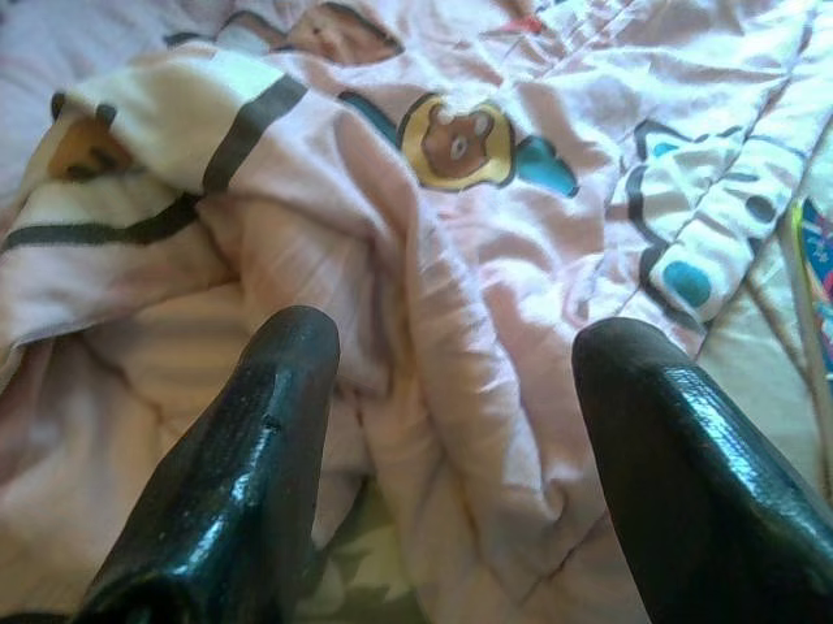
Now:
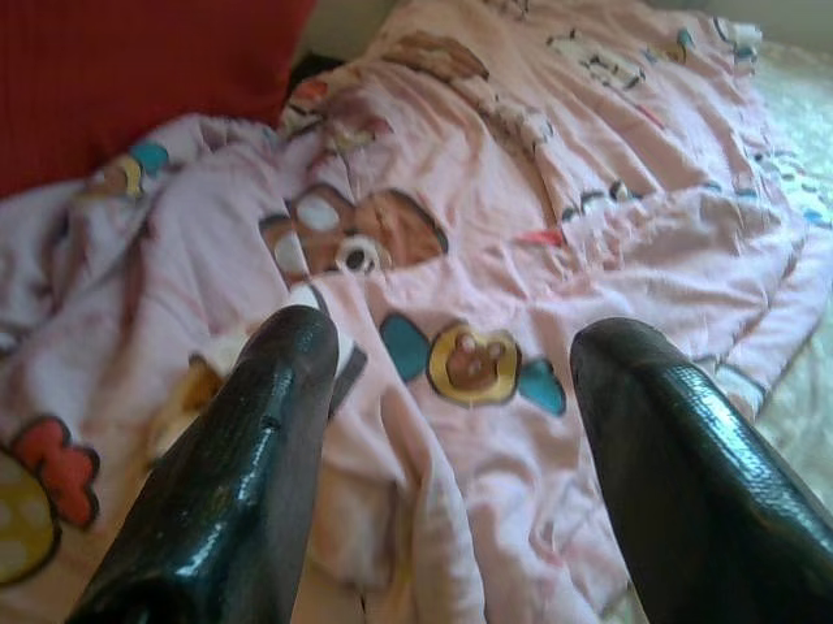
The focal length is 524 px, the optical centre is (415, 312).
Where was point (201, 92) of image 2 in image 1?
out of view
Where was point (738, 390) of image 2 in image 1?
[776, 159]
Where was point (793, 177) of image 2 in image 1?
out of view
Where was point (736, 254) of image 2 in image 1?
[740, 32]
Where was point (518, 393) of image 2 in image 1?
[517, 177]
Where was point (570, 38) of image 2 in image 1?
out of view
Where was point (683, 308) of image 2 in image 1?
[693, 87]
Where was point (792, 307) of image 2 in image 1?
[814, 79]
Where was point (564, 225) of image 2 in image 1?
[540, 13]
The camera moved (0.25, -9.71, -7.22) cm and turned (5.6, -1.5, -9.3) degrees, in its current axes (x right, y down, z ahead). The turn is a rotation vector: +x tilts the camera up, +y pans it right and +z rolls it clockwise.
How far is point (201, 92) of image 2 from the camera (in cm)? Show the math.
In image 1: out of view, so can't triangulate
Depth ≈ 48.9 cm
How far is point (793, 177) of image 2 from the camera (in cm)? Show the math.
In image 1: out of view, so can't triangulate
Depth ≈ 75.3 cm
